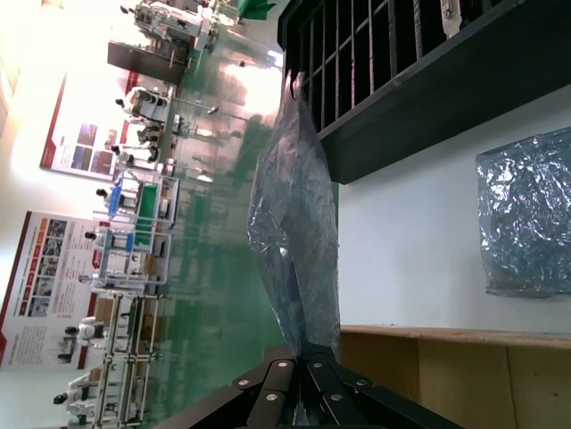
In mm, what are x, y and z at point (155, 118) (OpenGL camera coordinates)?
(-1590, 1174, -4349)

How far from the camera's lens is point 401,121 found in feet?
1.461

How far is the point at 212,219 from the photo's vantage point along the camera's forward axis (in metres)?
4.643

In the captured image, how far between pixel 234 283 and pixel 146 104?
8.143 feet

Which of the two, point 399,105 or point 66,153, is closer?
point 399,105

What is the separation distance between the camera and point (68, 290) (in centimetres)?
634.6

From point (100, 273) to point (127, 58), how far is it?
4.224 m

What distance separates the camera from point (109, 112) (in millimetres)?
7054

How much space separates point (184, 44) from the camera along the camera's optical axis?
21.774 ft

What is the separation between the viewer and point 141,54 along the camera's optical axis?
270.02 inches

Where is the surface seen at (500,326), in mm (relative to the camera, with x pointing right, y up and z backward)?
(241, -126, -383)

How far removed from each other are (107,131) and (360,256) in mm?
7560

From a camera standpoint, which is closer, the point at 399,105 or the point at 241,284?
the point at 399,105

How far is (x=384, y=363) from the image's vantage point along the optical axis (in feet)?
1.440

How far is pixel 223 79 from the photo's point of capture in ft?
16.924

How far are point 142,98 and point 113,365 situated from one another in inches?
170.36

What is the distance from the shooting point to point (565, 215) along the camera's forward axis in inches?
13.24

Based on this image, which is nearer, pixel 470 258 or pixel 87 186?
pixel 470 258

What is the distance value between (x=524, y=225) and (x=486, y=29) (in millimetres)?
201

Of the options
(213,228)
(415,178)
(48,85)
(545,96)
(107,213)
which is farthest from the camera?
(48,85)

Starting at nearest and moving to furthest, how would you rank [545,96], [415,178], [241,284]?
[545,96] < [415,178] < [241,284]

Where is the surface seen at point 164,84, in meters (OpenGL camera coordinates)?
(-2.567, 2.773, -7.542)

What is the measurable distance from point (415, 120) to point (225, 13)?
5.892 metres
